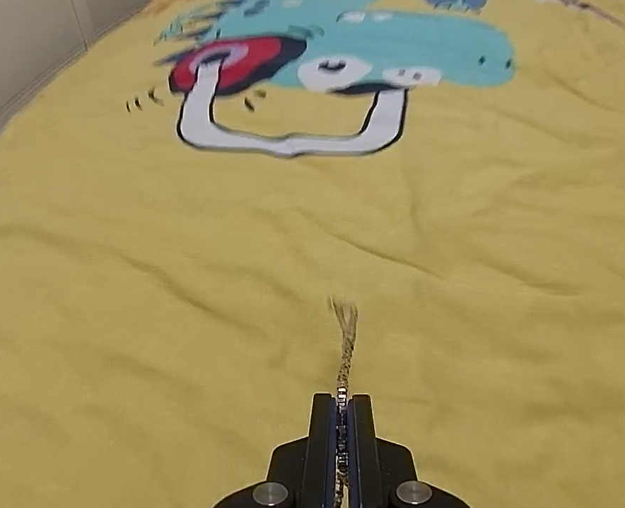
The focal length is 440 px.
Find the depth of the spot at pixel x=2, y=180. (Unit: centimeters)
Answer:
Approximately 46.7 cm.
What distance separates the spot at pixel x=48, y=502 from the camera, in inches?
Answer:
Looks like 7.8 in.
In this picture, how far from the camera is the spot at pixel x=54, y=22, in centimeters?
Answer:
Maybe 99.8 cm.
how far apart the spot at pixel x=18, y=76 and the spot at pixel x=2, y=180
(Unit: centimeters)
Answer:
Looks like 71.4 cm.
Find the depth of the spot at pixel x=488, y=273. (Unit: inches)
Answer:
Roughly 10.4 in.
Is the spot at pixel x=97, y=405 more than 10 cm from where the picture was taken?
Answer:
yes
